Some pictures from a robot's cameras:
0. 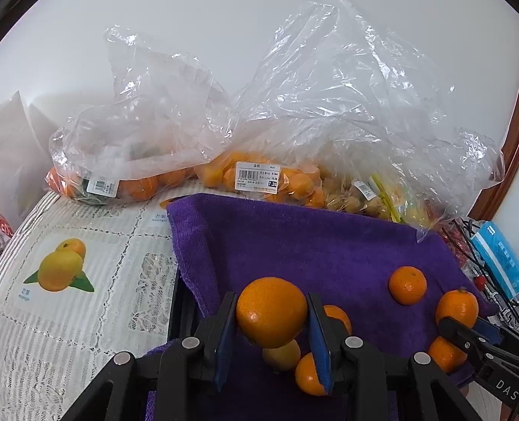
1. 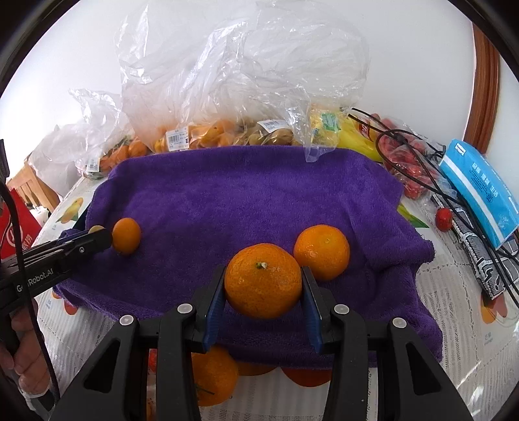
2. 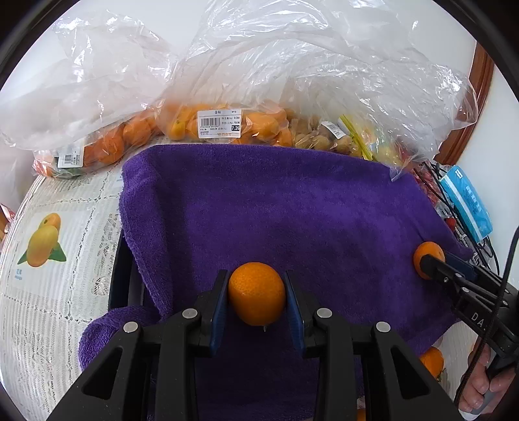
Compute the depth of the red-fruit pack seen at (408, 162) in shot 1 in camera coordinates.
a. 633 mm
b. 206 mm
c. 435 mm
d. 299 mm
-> b. 206 mm
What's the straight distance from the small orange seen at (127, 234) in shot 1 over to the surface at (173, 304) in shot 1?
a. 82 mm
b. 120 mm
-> a. 82 mm
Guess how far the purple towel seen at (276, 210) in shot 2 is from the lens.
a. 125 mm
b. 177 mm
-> b. 177 mm
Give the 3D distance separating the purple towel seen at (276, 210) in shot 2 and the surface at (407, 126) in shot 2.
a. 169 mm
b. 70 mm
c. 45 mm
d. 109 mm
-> a. 169 mm
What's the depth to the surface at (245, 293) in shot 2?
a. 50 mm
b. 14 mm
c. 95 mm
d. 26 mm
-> c. 95 mm
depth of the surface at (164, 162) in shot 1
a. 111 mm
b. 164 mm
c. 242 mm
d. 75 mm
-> c. 242 mm
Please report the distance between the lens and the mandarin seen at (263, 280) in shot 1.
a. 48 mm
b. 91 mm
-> b. 91 mm
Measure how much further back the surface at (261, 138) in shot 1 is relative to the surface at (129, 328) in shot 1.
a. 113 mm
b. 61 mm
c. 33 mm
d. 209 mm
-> d. 209 mm
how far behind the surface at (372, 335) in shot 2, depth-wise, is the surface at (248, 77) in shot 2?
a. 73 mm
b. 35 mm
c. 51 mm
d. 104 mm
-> d. 104 mm
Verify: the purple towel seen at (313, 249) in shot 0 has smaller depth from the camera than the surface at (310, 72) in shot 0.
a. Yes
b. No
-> b. No
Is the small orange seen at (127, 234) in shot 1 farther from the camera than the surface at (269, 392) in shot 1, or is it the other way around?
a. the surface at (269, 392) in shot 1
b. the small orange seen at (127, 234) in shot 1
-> b. the small orange seen at (127, 234) in shot 1
